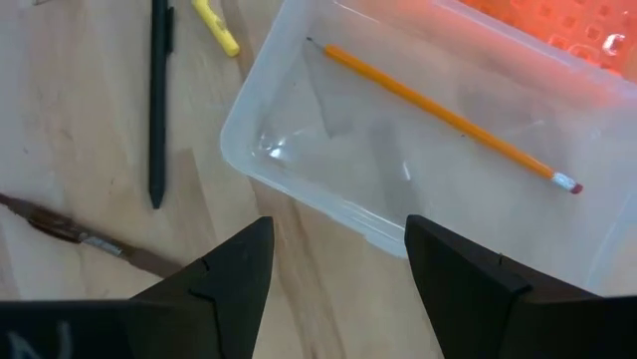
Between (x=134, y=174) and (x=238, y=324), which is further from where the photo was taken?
(x=134, y=174)

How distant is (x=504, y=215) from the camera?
20.4cm

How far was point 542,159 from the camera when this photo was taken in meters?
0.204

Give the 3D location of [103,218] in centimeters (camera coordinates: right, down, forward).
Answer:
(-13.8, 2.5, 20.6)

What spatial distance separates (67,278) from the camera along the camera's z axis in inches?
8.10

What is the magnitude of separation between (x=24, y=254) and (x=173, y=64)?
0.155 metres

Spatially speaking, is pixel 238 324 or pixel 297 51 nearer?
pixel 238 324

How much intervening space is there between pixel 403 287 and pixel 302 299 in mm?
64

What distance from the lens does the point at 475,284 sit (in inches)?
2.87

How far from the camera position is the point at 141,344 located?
3.8cm

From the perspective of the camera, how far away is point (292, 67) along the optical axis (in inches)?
7.95

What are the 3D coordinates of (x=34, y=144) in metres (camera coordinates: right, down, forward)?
(-0.184, -0.023, 0.208)

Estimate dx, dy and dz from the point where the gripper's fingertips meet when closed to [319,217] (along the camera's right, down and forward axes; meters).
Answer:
(-0.009, 0.006, 0.096)

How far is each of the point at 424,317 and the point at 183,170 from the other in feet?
0.587

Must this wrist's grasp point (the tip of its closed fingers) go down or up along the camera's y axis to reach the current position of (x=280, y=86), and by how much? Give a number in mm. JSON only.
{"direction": "up", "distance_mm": 77}

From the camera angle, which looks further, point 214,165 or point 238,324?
point 214,165

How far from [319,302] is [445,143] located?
0.128m

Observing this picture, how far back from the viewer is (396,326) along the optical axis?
0.203 m

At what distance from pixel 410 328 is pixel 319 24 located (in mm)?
199

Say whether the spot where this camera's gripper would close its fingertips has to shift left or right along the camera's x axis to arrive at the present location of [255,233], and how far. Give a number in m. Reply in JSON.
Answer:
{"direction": "left", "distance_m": 0.028}

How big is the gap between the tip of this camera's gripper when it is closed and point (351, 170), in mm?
100

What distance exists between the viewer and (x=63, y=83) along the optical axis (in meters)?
0.209

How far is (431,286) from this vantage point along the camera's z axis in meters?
0.093

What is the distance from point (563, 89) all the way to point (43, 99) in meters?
0.329

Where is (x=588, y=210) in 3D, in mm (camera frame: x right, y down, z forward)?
(173, 20, 204)
